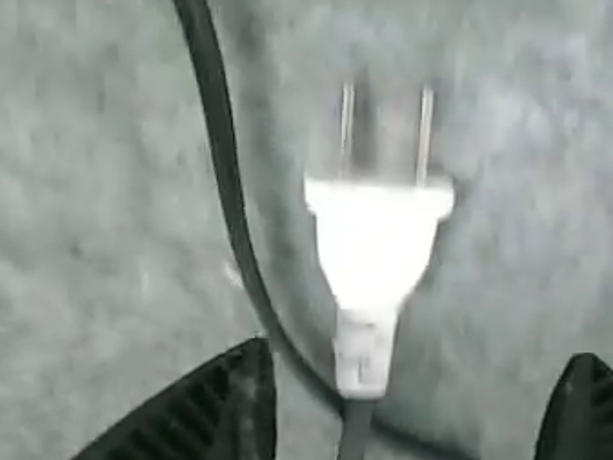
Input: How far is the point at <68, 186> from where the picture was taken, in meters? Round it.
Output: Its depth is about 0.14 m.
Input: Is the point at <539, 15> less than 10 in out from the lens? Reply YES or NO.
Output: YES.
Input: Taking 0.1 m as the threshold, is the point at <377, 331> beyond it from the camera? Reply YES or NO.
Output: YES.
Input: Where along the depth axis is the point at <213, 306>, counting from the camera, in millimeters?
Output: I'd estimate 154 mm.
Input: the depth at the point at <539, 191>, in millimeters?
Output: The point at <539, 191> sits about 147 mm away.
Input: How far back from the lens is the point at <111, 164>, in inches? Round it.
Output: The camera is 6 in from the point at <111, 164>.
